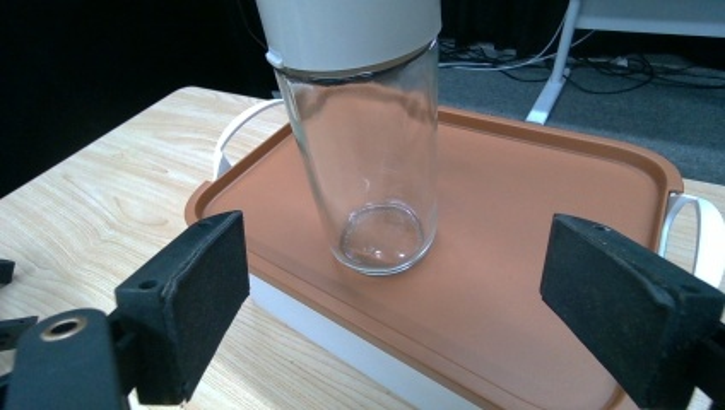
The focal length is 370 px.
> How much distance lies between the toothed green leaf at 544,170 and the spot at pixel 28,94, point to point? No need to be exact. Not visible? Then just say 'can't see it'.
can't see it
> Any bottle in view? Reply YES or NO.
YES
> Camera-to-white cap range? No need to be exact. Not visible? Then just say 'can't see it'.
It's 4 inches away.
